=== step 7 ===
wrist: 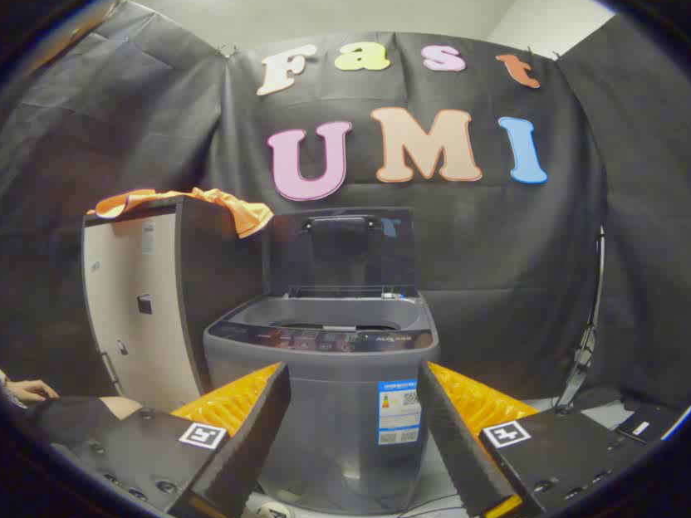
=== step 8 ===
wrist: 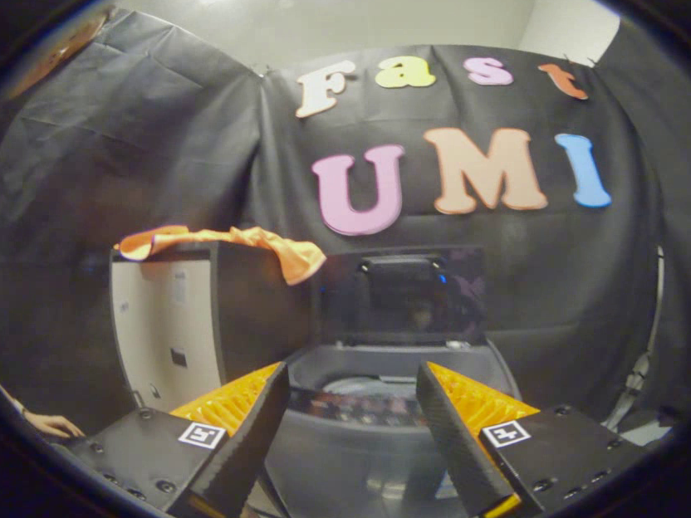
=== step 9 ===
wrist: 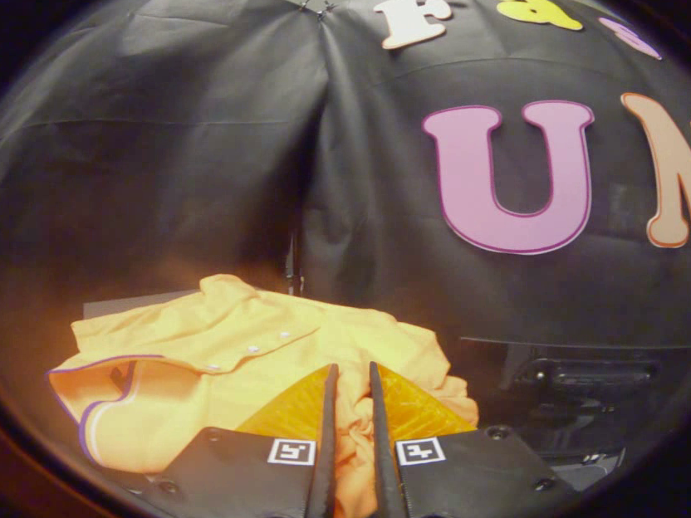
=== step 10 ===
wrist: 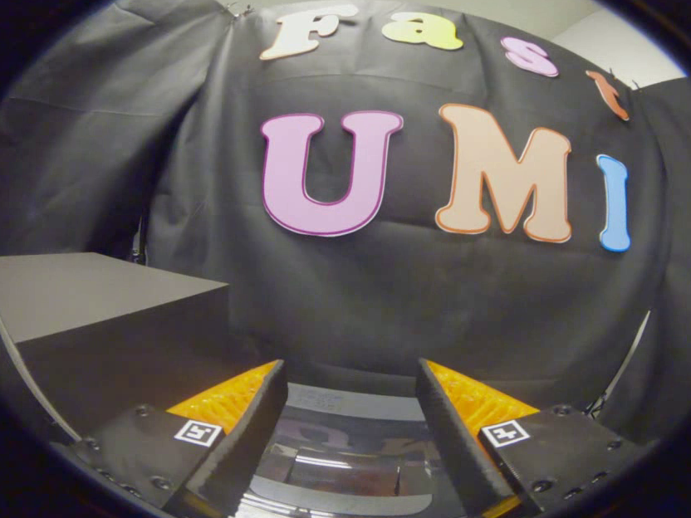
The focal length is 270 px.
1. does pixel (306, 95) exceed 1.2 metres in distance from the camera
no
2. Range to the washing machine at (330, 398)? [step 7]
Roughly 0.348 metres.
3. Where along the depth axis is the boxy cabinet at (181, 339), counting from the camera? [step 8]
That's 0.336 metres.
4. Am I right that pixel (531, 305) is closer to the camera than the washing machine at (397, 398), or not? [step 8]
no
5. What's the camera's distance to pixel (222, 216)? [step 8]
About 0.835 metres.
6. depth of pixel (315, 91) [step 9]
0.520 metres, roughly.
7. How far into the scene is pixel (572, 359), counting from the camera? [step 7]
0.733 metres, roughly.
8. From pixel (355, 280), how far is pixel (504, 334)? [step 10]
roughly 0.344 metres
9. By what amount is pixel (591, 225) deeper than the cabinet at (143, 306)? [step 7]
0.276 metres, approximately.
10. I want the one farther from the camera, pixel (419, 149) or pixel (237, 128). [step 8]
Pixel (237, 128) lies farther out.
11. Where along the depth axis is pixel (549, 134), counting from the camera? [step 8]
It's about 0.568 metres away.
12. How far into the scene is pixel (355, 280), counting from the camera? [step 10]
Somewhere near 0.533 metres.
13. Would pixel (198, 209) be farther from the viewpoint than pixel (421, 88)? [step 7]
no
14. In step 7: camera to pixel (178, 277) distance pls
About 0.370 metres from the camera.
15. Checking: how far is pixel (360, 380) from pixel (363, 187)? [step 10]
Straight line: 0.469 metres.
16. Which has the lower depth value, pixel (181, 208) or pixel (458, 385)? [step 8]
It looks like pixel (458, 385) is nearer.
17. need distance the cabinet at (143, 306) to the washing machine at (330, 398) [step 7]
Estimated: 0.371 metres.
